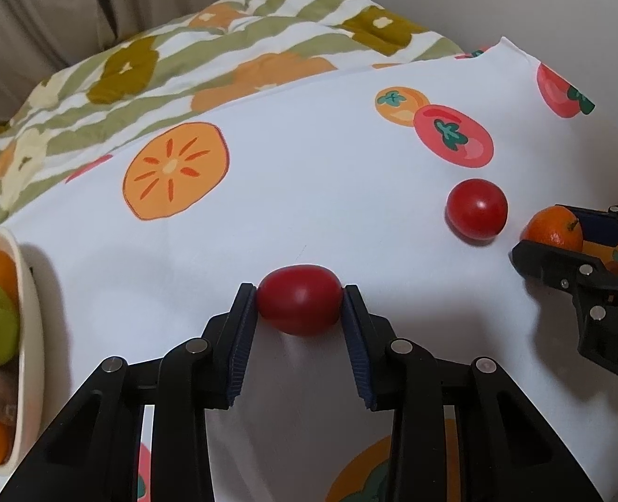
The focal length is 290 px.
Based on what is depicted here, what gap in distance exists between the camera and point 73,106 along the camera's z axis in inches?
20.66

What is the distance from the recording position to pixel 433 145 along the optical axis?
0.166m

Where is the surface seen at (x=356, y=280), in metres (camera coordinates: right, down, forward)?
(0.022, 0.014, 0.135)

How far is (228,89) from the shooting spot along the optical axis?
0.474 m

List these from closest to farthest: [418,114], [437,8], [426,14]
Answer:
[418,114] → [437,8] → [426,14]

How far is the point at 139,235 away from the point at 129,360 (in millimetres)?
75

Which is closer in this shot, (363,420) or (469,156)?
(363,420)

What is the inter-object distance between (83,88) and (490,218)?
40.04 inches

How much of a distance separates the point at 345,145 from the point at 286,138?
0.039 m

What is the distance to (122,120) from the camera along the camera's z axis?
1.591ft

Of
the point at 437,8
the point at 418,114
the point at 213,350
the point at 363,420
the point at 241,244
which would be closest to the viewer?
the point at 213,350

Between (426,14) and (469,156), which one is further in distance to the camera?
(426,14)

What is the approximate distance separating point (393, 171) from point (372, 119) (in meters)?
0.047

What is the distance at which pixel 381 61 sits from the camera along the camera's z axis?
0.479m

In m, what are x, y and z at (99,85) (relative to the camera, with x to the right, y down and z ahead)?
(-0.592, -0.447, 0.547)

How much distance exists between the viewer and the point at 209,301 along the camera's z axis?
13.5 centimetres

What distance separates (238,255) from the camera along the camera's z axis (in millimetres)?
144

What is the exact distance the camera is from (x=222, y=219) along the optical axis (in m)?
0.153

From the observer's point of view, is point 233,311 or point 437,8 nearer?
point 233,311

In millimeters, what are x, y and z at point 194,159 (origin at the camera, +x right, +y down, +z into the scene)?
(-76, -60, 174)

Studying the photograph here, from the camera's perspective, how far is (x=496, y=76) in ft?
0.651

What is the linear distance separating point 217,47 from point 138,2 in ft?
2.093

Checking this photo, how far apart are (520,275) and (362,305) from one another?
0.329 feet
